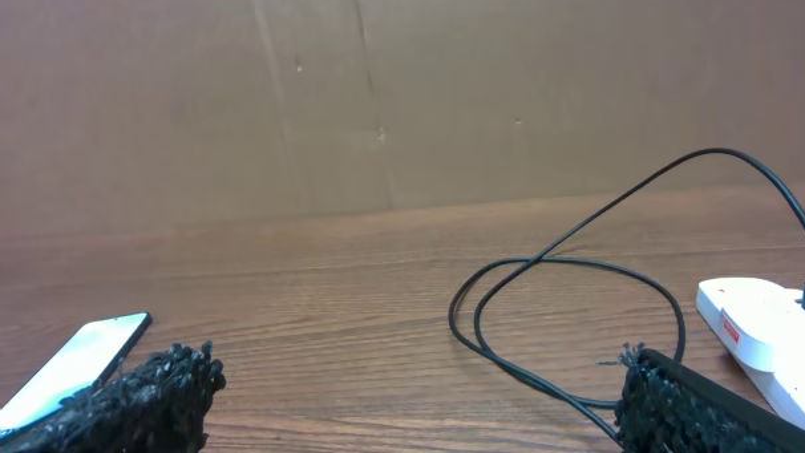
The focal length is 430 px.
On which side should I place a label so it stays clear of the power strip, left or right?
left
Sweeping left in the camera image, does the gripper travel away from or toward the power strip?
away from
